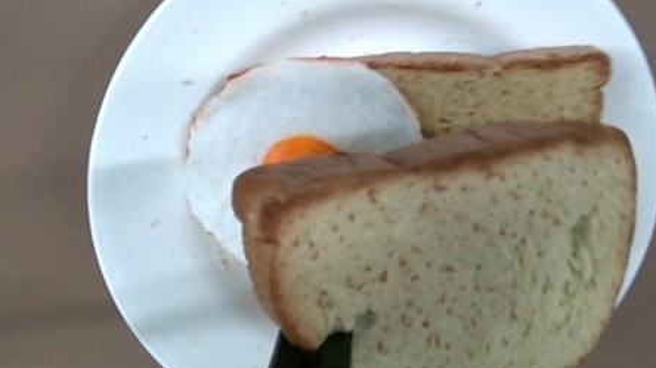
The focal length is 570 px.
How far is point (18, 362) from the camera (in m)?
0.263
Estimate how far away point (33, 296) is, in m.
0.254
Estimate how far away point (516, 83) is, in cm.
20.8
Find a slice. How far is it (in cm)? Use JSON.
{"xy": [467, 251], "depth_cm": 16.5}
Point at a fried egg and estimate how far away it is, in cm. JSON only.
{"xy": [290, 108], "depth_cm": 20.9}
